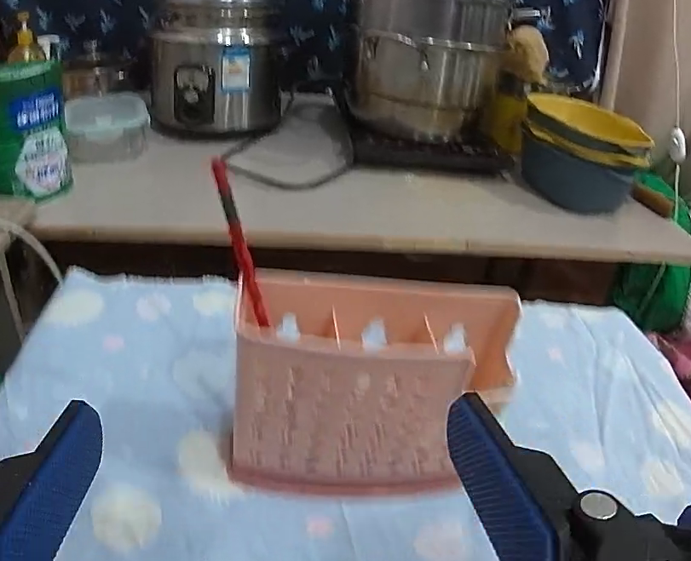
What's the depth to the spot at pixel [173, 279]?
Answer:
Roughly 658 mm
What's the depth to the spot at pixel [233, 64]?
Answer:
Roughly 785 mm
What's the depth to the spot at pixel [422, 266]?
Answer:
Roughly 783 mm
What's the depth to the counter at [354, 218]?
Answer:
Roughly 679 mm
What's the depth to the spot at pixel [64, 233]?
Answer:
Roughly 585 mm
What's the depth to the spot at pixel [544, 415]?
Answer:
Roughly 448 mm
